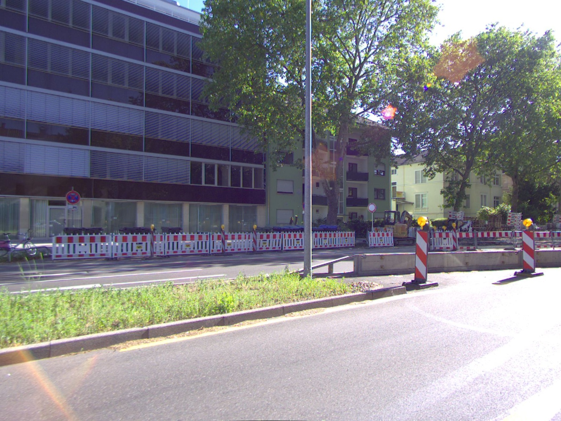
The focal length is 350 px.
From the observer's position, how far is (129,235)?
14795mm

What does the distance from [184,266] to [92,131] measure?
17.7m

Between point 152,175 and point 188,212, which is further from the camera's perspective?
point 188,212

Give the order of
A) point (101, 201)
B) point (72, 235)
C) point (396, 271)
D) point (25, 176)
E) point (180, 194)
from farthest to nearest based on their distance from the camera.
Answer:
point (180, 194) > point (101, 201) > point (25, 176) > point (72, 235) > point (396, 271)

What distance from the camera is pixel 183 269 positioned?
9896 millimetres

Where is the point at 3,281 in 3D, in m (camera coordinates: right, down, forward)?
(-6.56, 1.60, 7.99)

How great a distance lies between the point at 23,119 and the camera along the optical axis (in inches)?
847

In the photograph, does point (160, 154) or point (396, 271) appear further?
point (160, 154)

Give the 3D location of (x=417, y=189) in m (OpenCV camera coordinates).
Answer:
(20.49, -3.01, 52.41)

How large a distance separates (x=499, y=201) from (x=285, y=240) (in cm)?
4173

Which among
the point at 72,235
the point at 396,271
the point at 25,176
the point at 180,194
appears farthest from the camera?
the point at 180,194

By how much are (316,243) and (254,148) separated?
9.10m

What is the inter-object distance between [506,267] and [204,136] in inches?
924

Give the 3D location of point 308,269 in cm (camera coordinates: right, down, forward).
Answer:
(62, 128, 776)

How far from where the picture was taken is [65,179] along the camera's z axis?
22.8 m

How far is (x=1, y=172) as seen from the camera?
68.6ft

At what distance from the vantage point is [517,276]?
9.01 metres

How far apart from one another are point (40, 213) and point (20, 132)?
5076 millimetres

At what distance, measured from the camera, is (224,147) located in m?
29.7

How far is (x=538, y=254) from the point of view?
37.5 feet

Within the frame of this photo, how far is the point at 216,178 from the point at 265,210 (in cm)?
712

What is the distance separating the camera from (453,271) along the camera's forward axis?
31.5 ft
